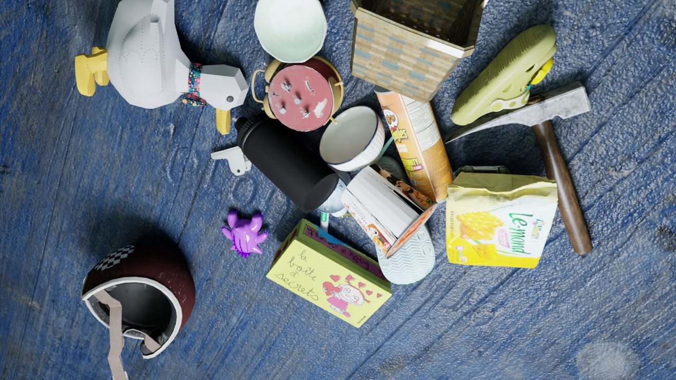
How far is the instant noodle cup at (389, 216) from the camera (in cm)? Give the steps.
Edges: (355, 176), (414, 234)
Physical span across the view ≈ 13.6 cm
Span in the image = √((414 - 355)² + (234 - 176)²) = 83 px
Focal length ≈ 480 px
Depth = focal length · physical span / span in the image = 480 · 13.6 / 83 = 78.7 cm
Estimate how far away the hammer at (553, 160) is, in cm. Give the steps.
Edges: (577, 81), (577, 254)
Physical span across the view ≈ 29.0 cm
Span in the image = 254 - 81 = 173 px
Depth = focal length · physical span / span in the image = 480 · 29.0 / 173 = 80.5 cm
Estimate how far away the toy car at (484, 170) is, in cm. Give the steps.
Edges: (454, 172), (507, 168)
Physical span across the view ≈ 8.8 cm
Span in the image = √((507 - 454)² + (172 - 168)²) = 53 px
Depth = focal length · physical span / span in the image = 480 · 8.8 / 53 = 79.7 cm
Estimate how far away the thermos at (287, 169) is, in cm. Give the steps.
Edges: (239, 117), (327, 200)
Physical span across the view ≈ 20.9 cm
Span in the image = √((327 - 239)² + (200 - 117)²) = 121 px
Depth = focal length · physical span / span in the image = 480 · 20.9 / 121 = 82.9 cm
